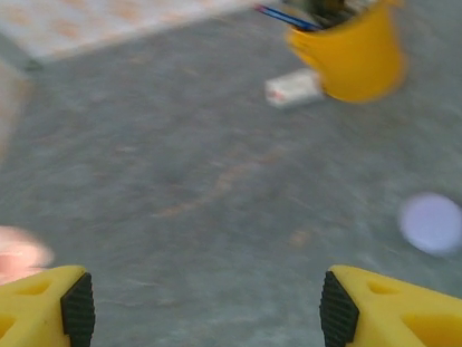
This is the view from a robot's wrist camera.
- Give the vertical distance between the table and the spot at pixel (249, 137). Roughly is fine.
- ~0.00 m
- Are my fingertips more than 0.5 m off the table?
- no
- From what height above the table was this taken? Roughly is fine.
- ~0.41 m
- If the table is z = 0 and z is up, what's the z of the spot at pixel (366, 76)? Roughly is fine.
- ~0.04 m
